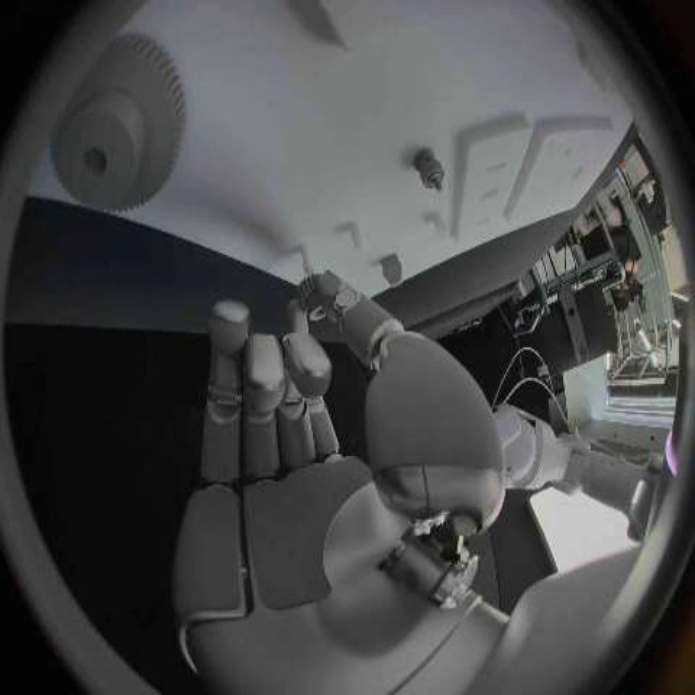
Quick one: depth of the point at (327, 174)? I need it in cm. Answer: 9.2cm
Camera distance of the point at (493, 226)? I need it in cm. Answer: 16.7cm
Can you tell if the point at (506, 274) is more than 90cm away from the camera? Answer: no
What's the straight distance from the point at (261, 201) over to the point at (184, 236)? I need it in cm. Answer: 5.2cm
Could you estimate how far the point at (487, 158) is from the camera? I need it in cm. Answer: 8.3cm
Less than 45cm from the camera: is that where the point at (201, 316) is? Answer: yes
